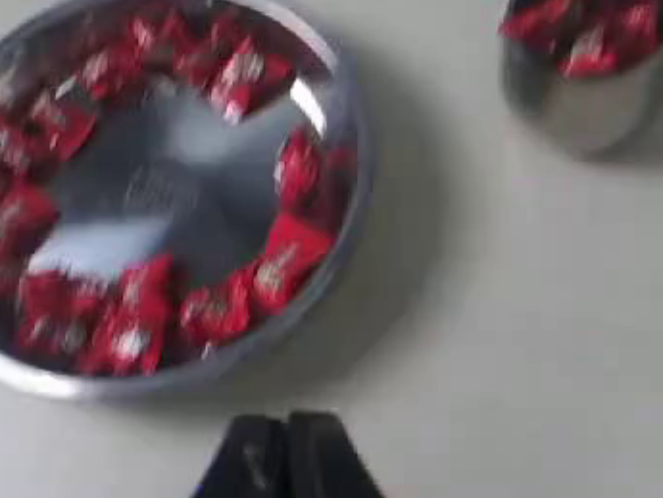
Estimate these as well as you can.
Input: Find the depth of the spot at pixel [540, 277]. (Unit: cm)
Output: 42.9
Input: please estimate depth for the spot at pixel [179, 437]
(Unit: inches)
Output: 17.1
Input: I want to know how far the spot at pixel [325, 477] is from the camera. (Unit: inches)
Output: 3.9
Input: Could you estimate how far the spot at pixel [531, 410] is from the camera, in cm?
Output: 40.8
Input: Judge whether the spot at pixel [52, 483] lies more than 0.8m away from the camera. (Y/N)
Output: N
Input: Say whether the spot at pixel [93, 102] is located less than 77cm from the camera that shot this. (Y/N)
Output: Y
